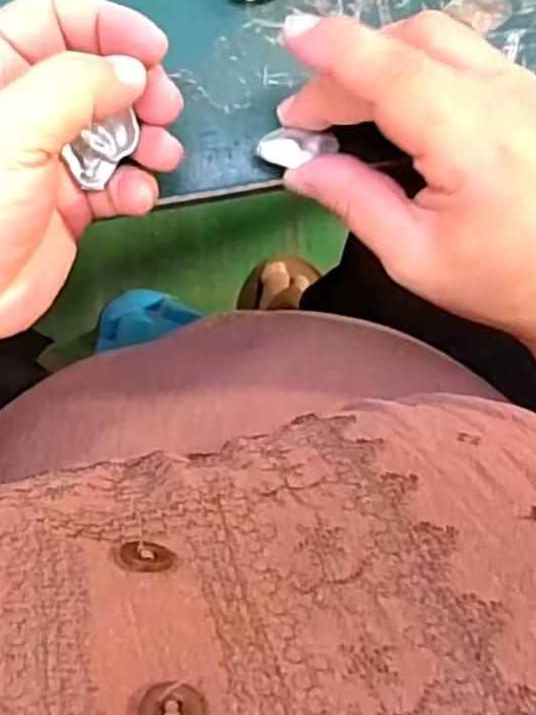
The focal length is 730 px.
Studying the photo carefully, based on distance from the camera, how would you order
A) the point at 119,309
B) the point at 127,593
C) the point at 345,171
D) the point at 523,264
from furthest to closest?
the point at 119,309, the point at 345,171, the point at 523,264, the point at 127,593

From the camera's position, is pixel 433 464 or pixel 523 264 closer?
pixel 433 464

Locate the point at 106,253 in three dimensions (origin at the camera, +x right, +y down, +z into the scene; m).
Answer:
(-0.223, -0.142, 0.974)

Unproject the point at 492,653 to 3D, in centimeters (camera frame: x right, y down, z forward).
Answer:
(4.4, 6.0, 15.2)

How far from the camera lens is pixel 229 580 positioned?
167mm

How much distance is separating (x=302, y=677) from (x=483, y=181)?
0.140 metres

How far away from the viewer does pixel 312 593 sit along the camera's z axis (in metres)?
0.165

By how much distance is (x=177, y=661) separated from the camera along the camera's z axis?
0.150 metres

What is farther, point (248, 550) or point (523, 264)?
point (523, 264)

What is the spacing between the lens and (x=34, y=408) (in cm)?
31.2

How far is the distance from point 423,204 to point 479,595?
0.131 metres

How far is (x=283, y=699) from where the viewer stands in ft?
0.477

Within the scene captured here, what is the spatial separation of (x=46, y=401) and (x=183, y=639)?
182mm

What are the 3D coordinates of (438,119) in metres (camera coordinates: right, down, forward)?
(0.046, -0.066, 0.207)

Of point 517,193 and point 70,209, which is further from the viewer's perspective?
point 70,209

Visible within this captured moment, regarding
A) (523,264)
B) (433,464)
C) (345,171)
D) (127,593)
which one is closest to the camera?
(127,593)

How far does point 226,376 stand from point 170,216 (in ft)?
2.316

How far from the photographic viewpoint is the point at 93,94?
0.203 m

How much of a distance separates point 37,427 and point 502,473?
0.188 meters

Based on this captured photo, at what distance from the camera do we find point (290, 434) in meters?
0.221

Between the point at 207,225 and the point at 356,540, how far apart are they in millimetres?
825

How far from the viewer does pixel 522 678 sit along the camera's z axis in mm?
149

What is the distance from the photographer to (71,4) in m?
0.221
